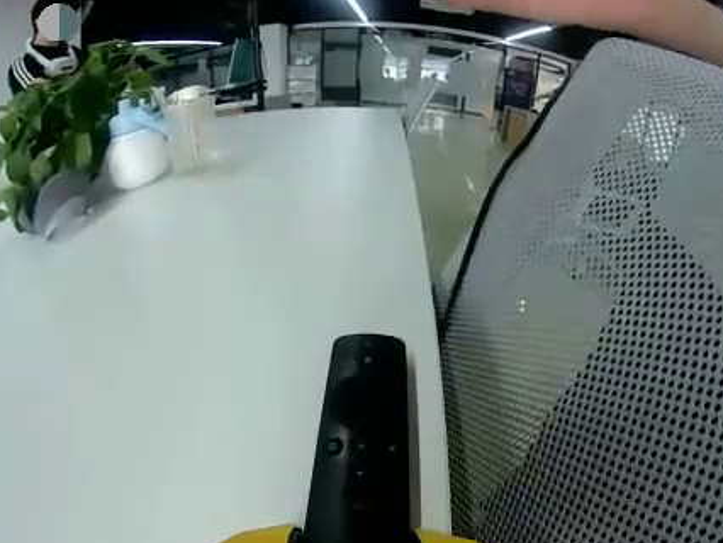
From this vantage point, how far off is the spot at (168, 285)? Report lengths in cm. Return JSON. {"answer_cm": 24.6}
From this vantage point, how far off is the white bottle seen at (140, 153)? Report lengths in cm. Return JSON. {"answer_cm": 47.7}
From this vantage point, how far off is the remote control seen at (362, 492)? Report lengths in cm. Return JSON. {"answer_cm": 9.8}
